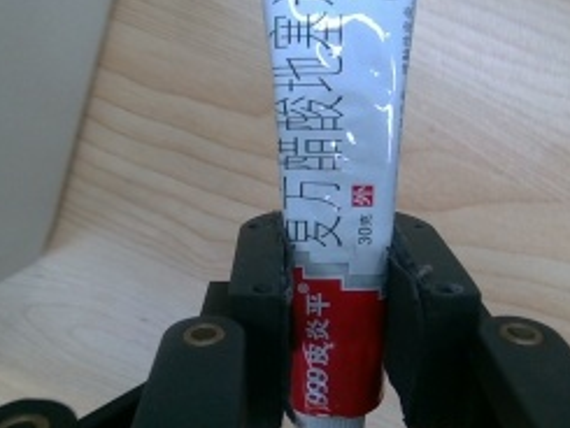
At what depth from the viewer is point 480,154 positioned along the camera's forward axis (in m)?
0.192

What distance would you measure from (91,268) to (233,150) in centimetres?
8.0

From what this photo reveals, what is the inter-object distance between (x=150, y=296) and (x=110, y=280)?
0.018m

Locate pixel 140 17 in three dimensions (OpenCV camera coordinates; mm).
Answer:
(-55, -74, 194)

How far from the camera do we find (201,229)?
0.680ft

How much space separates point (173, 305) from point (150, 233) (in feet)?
0.106

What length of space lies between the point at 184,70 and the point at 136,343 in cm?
11.7

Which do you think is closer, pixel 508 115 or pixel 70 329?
pixel 508 115

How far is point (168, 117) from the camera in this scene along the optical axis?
7.88 inches

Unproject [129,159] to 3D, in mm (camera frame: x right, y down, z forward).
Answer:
(-62, -22, 205)

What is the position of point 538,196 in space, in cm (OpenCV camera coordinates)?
(9.8, -0.7, 19.3)

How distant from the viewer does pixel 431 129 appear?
192 mm

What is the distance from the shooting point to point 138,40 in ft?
0.643

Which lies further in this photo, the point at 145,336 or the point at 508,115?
the point at 145,336

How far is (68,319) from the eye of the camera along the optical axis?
220mm

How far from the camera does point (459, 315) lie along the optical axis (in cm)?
7.4

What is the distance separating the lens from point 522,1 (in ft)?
0.596

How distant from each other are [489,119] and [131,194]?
14.3cm

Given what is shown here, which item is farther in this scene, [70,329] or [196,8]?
[70,329]

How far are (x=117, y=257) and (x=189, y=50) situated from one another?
3.51 inches

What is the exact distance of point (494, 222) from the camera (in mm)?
196
